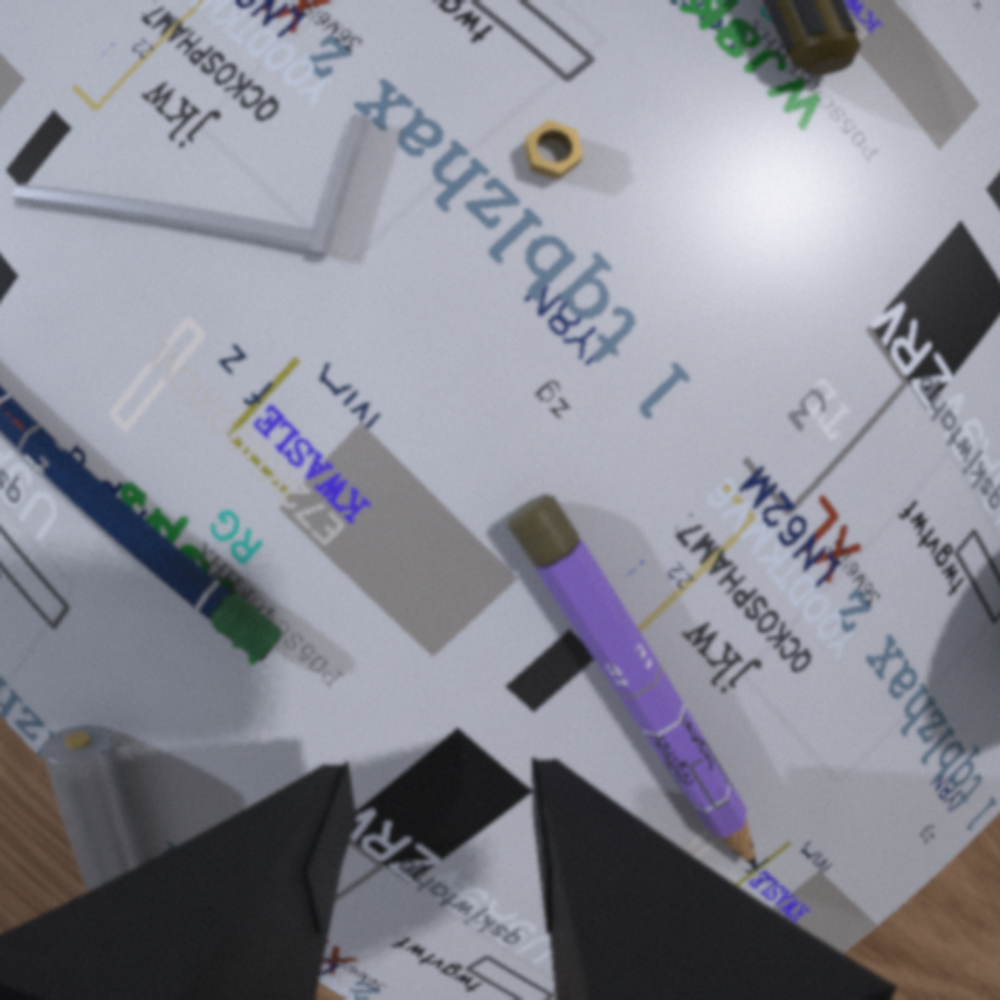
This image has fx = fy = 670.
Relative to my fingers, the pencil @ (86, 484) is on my left.
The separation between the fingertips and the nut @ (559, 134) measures 5 inches.
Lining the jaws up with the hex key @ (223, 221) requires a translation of 2 inches to the left and 4 inches up.
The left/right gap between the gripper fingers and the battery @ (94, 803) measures 3 inches to the left.
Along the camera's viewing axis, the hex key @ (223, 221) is 4 inches out.
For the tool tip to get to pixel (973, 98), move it 5 inches to the right, 6 inches up and 1 inch forward.
